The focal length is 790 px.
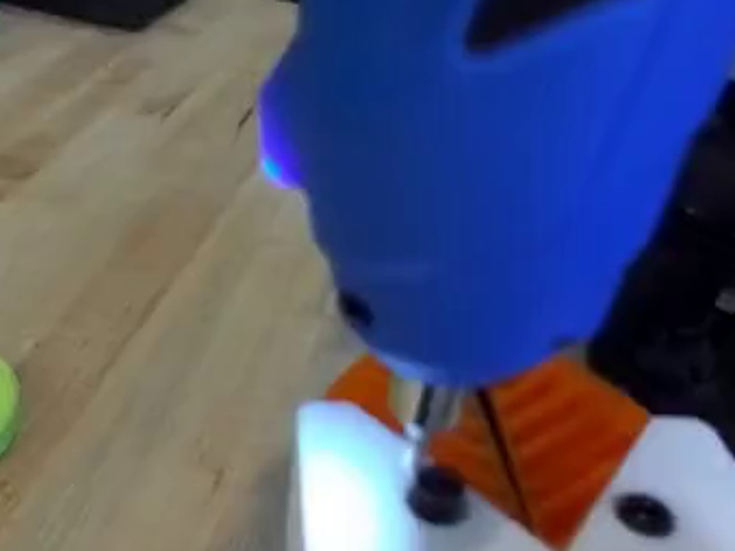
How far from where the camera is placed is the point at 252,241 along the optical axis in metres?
0.515

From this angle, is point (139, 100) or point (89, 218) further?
point (139, 100)

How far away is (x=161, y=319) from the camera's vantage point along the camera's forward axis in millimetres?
431

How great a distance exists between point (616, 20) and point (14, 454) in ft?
1.096

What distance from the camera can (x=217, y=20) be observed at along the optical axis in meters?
0.855

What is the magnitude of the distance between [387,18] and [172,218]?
18.31 inches

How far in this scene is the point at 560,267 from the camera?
0.087m

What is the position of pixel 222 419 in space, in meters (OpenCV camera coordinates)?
(-0.071, 0.071, 0.378)

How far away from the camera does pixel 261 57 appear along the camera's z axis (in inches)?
31.03

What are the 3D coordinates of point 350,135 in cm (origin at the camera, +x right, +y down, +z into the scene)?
(-0.2, -1.4, 8.0)

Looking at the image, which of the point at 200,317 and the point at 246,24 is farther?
the point at 246,24

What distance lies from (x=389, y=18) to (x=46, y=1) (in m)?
0.818

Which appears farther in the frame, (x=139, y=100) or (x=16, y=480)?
(x=139, y=100)

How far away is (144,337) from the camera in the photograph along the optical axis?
1.364 feet

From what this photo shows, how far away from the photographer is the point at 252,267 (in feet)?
1.604

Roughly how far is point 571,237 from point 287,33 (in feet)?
2.706

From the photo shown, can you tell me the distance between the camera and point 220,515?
0.332 metres
